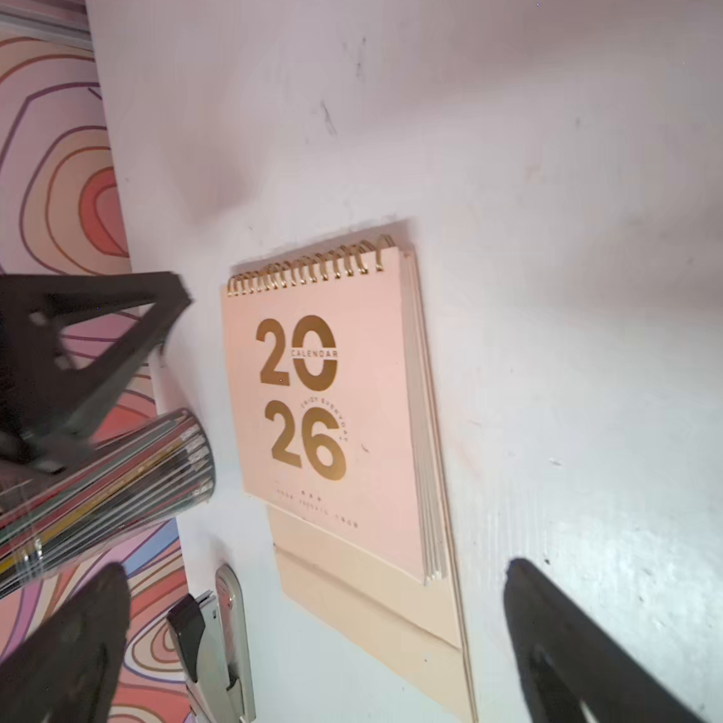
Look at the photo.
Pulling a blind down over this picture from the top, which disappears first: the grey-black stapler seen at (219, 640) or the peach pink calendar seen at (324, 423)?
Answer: The peach pink calendar.
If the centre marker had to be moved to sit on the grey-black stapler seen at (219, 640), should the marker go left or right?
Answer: Left.
